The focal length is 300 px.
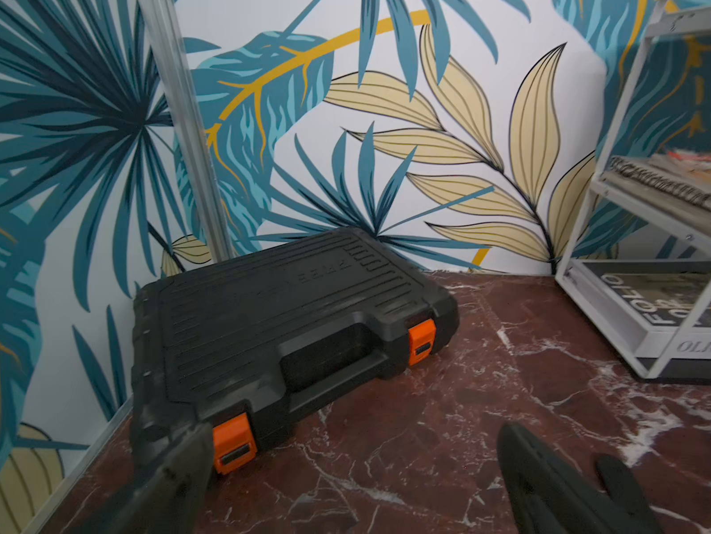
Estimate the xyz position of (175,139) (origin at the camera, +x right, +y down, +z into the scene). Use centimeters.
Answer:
(-30.0, -19.9, 49.4)

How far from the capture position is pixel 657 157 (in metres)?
0.382

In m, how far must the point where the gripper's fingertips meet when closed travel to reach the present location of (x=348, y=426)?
0.260

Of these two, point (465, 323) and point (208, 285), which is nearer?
point (208, 285)

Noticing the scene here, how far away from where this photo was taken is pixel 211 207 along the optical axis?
560 mm

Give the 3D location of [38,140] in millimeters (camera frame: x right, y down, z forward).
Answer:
(-317, -119, 296)

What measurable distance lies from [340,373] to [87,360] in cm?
30.4

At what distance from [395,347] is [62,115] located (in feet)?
1.416

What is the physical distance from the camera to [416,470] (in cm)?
29.3

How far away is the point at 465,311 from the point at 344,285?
0.210 meters

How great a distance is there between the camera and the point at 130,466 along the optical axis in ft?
0.981

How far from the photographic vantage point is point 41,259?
0.301 meters

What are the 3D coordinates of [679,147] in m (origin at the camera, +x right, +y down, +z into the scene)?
(0.518, -0.179, 0.480)

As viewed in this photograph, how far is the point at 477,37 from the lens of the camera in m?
0.434

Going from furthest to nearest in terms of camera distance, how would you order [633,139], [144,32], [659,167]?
1. [633,139]
2. [144,32]
3. [659,167]

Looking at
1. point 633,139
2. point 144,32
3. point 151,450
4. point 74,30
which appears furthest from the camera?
point 633,139

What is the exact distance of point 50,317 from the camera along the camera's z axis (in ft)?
1.020

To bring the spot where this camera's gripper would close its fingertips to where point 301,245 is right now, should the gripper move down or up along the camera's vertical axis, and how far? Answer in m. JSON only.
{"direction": "up", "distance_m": 0.084}

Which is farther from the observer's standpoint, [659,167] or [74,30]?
[659,167]

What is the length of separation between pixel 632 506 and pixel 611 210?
0.450 metres

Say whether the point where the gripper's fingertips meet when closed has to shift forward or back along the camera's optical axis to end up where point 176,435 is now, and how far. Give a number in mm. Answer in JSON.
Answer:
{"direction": "forward", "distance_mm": 147}

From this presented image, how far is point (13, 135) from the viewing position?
27.5 centimetres

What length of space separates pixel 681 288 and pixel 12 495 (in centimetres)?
83.5

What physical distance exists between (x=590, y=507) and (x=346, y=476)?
27.4cm

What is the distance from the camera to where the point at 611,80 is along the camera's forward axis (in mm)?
447

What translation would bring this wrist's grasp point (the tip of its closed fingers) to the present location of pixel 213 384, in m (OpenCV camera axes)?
(-0.133, 0.053, 0.183)

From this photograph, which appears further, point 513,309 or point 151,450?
point 513,309
